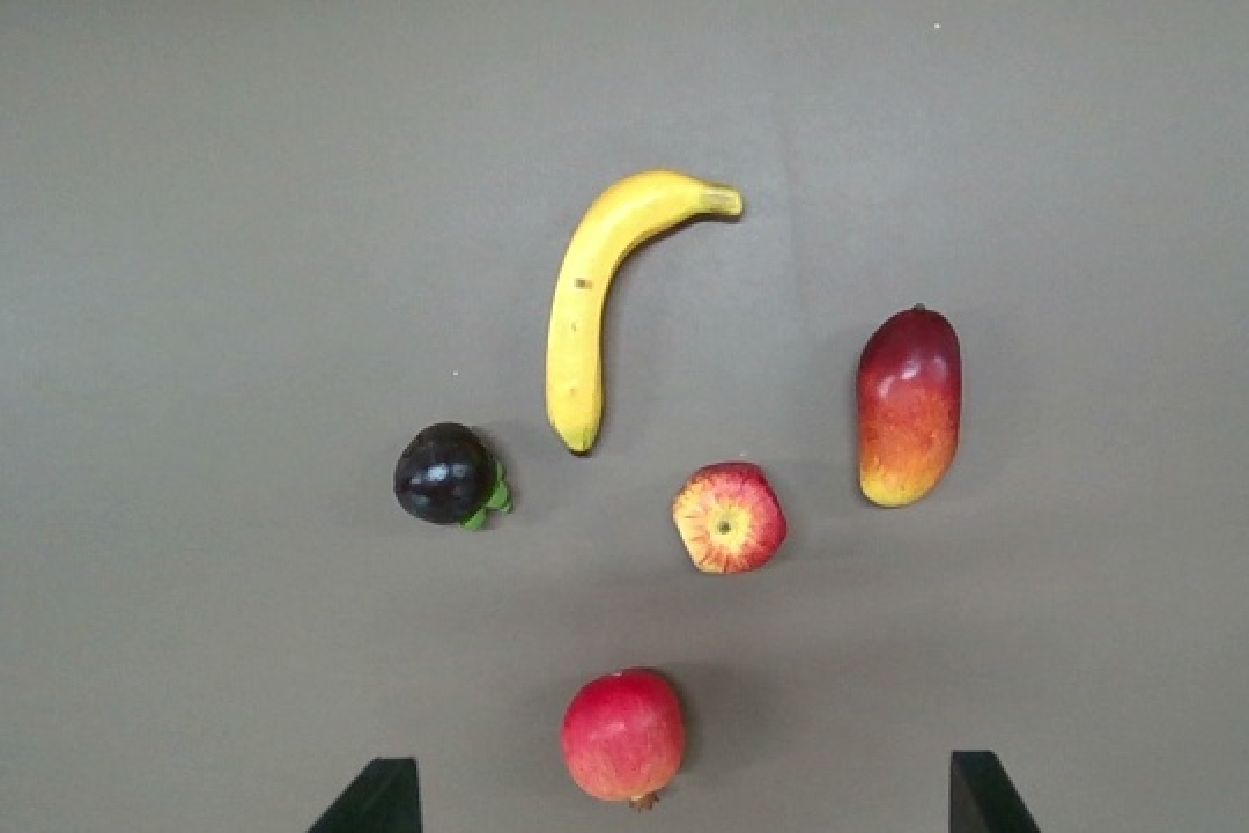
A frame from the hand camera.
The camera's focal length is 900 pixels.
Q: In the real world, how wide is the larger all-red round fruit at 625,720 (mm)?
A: Around 75 mm across.
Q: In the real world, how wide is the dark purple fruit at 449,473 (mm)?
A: Around 61 mm across.
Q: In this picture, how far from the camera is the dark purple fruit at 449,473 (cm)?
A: I'd estimate 53.0 cm.
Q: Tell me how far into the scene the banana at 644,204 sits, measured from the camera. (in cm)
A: Looks like 53.0 cm.
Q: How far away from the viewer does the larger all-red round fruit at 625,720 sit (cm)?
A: Estimated at 53.9 cm.
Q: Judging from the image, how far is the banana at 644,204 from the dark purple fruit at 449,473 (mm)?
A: It comes to 196 mm.
